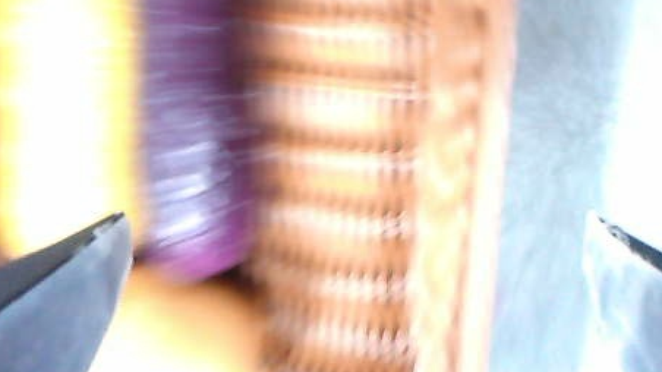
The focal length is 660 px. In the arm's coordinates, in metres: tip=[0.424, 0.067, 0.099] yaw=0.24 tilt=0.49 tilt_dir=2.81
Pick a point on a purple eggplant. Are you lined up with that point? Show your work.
Purple eggplant: at (192, 47)
Where the gripper would land: (470, 163)
Offset right in the picture: about -0.072 m
Offset up in the picture: about 0.034 m
Picture right, in the arm's axes = (cos(yaw), sin(yaw)) = (cos(0.24), sin(0.24)) = (0.971, 0.238)
Picture up, in the arm's axes = (-sin(yaw), cos(yaw)) = (-0.238, 0.971)
Move = offset right * picture right + offset up * picture up = -0.072 * (0.971, 0.238) + 0.034 * (-0.238, 0.971) = (-0.078, 0.016) m
Goal = tip + move = (0.424, 0.067) + (-0.078, 0.016) = (0.346, 0.083) m
Distance to move = sqrt((-0.078)^2 + 0.016^2) = 0.080 m
Lined up (within 0.02 m)? 0.080 >= 0.02, so no
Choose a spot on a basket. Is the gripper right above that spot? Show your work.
Basket: at (361, 120)
Where the gripper would land: (470, 163)
Offset right in the picture: about -0.035 m
Offset up in the picture: about 0.011 m
Picture right, in the arm's axes = (cos(yaw), sin(yaw)) = (cos(0.24), sin(0.24)) = (0.971, 0.238)
Picture up, in the arm's axes = (-sin(yaw), cos(yaw)) = (-0.238, 0.971)
Move = offset right * picture right + offset up * picture up = -0.035 * (0.971, 0.238) + 0.011 * (-0.238, 0.971) = (-0.037, 0.002) m
Goal = tip + move = (0.424, 0.067) + (-0.037, 0.002) = (0.387, 0.069) m
Distance to move = sqrt((-0.037)^2 + 0.002^2) = 0.037 m
Lined up (within 0.02 m)? 0.037 >= 0.02, so no
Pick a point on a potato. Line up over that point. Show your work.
Potato: at (170, 369)
Where the gripper would land: (470, 163)
Offset right in the picture: about -0.012 m
Offset up in the picture: about -0.010 m
Picture right, in the arm's axes = (cos(yaw), sin(yaw)) = (cos(0.24), sin(0.24)) = (0.971, 0.238)
Picture up, in the arm's axes = (-sin(yaw), cos(yaw)) = (-0.238, 0.971)
Move = offset right * picture right + offset up * picture up = -0.012 * (0.971, 0.238) + (-0.010) * (-0.238, 0.971) = (-0.009, -0.013) m
Goal = tip + move = (0.424, 0.067) + (-0.009, -0.013) = (0.415, 0.054) m
Distance to move = sqrt((-0.009)^2 + (-0.013)^2) = 0.016 m
Lined up before moving (within 0.02 m)? 0.016 < 0.02, so yes
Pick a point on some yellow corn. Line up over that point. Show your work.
Yellow corn: at (60, 47)
Where the gripper would land: (470, 163)
Offset right in the picture: about -0.119 m
Offset up in the picture: about 0.033 m
Picture right, in the arm's axes = (cos(yaw), sin(yaw)) = (cos(0.24), sin(0.24)) = (0.971, 0.238)
Picture up, in the arm's axes = (-sin(yaw), cos(yaw)) = (-0.238, 0.971)
Move = offset right * picture right + offset up * picture up = -0.119 * (0.971, 0.238) + 0.033 * (-0.238, 0.971) = (-0.123, 0.004) m
Goal = tip + move = (0.424, 0.067) + (-0.123, 0.004) = (0.301, 0.071) m
Distance to move = sqrt((-0.123)^2 + 0.004^2) = 0.123 m
Lined up before moving (within 0.02 m)? 0.123 >= 0.02, so no
